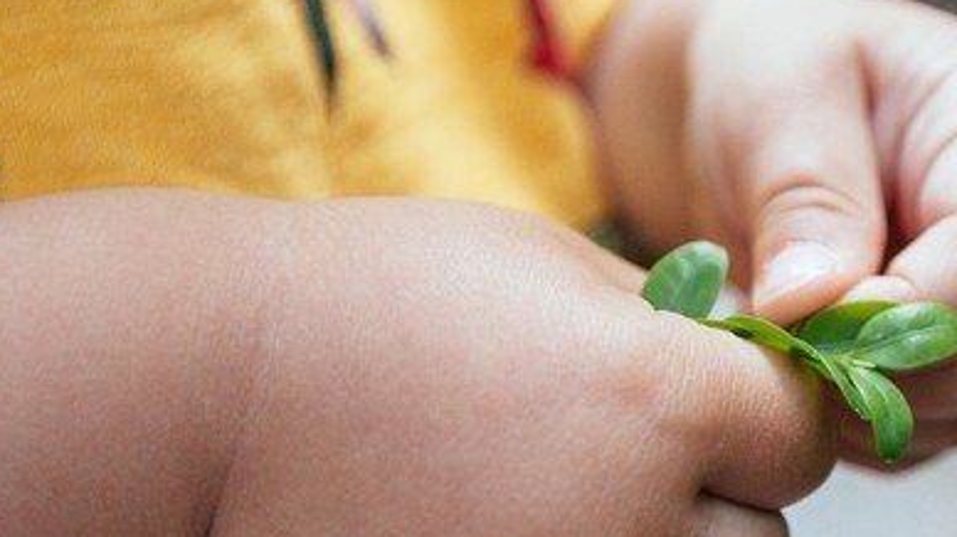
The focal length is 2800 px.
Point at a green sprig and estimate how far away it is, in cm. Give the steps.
Position in the image: (825, 338)
Edge pixels: (647, 272), (943, 360)
Size in pixels = √((943 − 647)² + (360 − 272)²) = 309 px
Real size ≈ 3.6 cm
Distance = focal length × real size ÷ size in pixels = 2800 × 3.6 ÷ 309 = 32.6 cm
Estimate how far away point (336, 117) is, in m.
0.357
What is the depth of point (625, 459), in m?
0.306
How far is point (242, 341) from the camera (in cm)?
30.3
